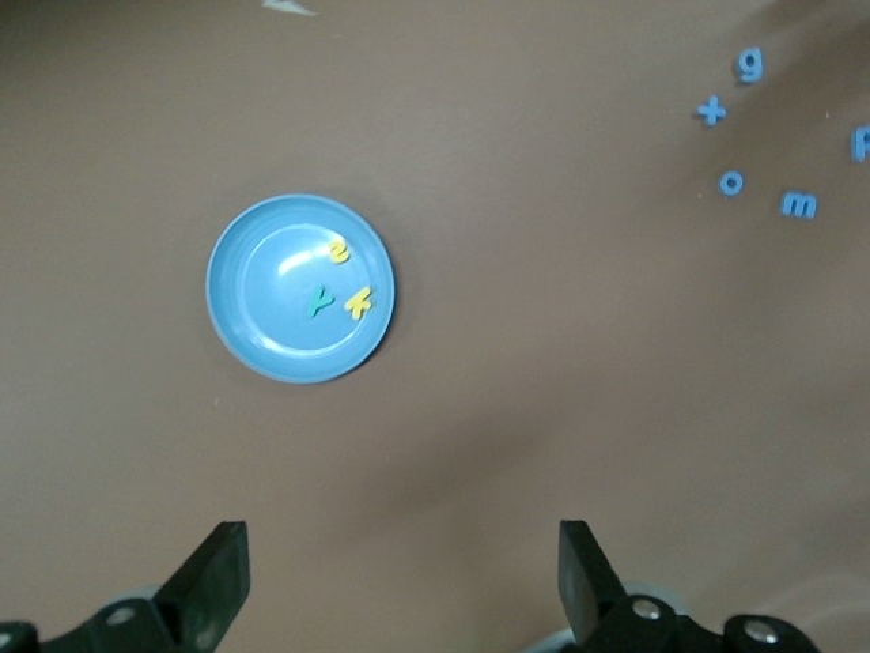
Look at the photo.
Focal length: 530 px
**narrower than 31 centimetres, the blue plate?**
Yep

